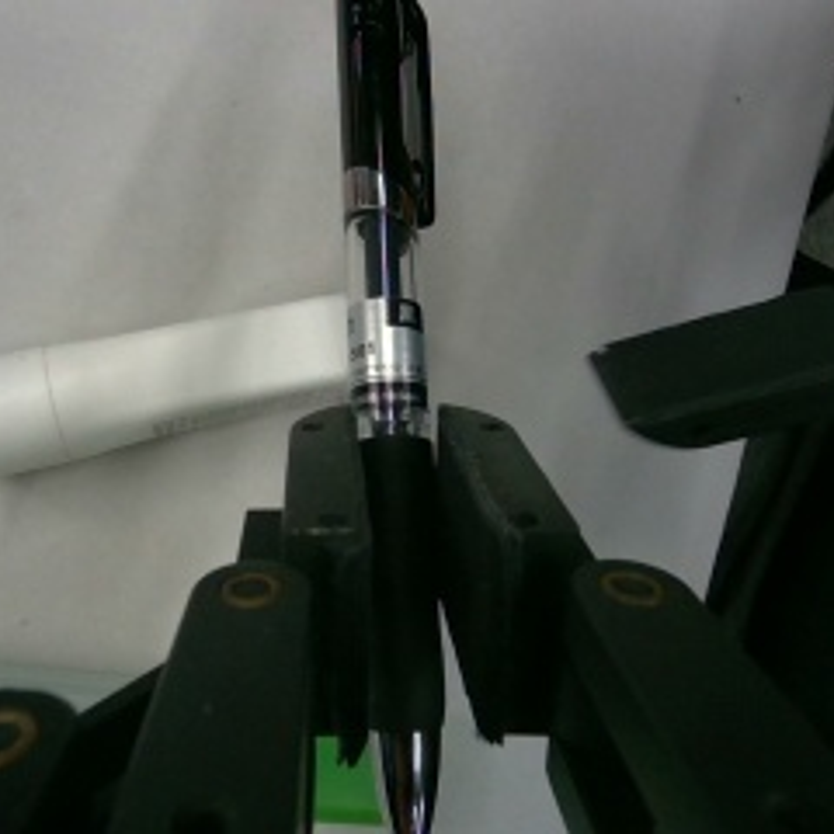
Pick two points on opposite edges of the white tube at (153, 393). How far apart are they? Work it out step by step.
Actual span ≈ 2.2 cm
Edge pixels: (143, 330), (161, 436)
Span in pixels = √((161 − 143)² + (436 − 330)²) = 108 px
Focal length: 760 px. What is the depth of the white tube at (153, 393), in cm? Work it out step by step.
Depth = focal length × actual span / span in pixels = 760 × 2.2 / 108 = 15.5 cm
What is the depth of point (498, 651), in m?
0.075
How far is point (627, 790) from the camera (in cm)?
6.2
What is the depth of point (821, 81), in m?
0.222
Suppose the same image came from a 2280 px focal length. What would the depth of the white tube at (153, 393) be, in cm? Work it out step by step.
Depth = focal length × actual span / span in pixels = 2280 × 2.2 / 108 = 46.4 cm
